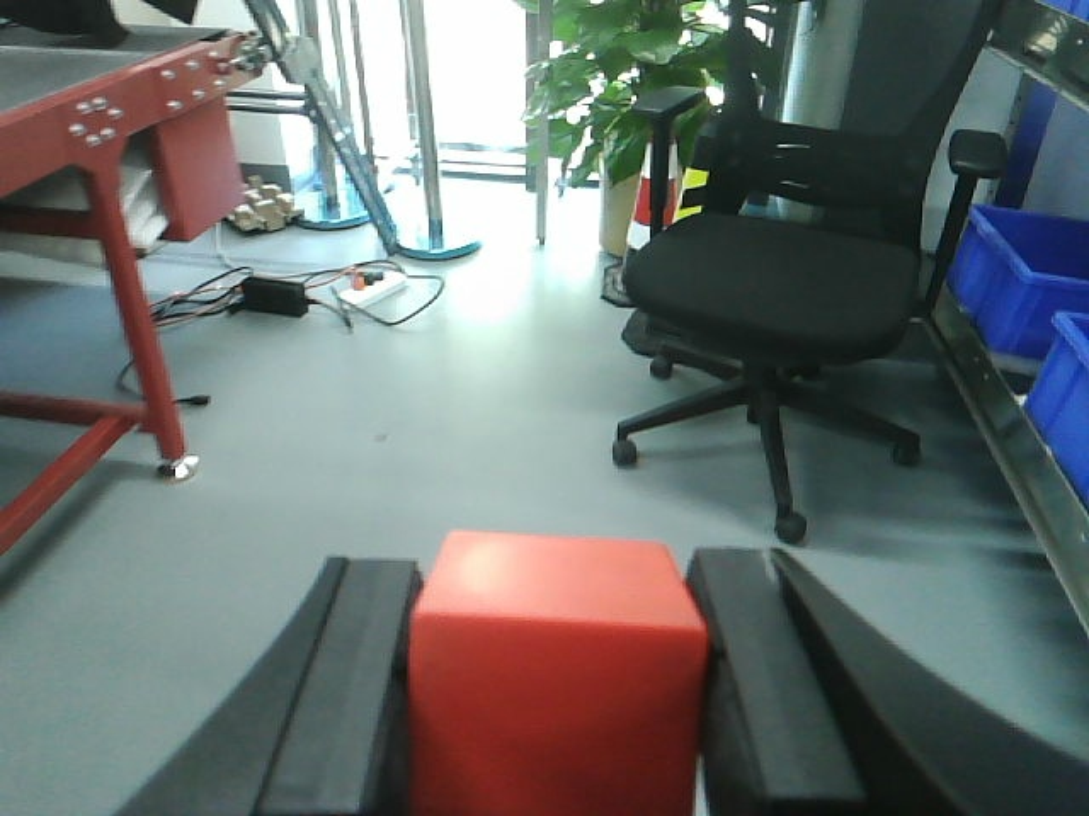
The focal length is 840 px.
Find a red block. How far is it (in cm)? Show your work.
Location: (557, 650)
Opposite edges: (409, 674), (703, 674)
Span in the image = 703 - 409 = 294 px
Real span ~ 3.1 cm
Depth = focal length * real span / span in the image = 840 * 3.1 / 294 = 8.9 cm
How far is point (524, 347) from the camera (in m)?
2.116
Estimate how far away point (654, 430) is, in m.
1.820
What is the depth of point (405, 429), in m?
1.815
